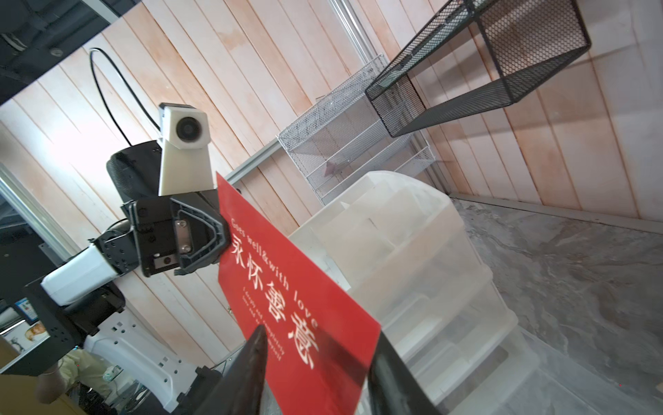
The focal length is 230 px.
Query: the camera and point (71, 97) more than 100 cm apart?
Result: No
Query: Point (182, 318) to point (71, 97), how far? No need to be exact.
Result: 67 cm
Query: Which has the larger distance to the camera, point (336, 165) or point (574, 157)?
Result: Point (336, 165)
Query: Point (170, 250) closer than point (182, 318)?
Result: Yes
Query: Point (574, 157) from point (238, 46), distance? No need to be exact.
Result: 81 cm
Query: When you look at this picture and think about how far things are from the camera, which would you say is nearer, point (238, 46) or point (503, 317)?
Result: Point (503, 317)
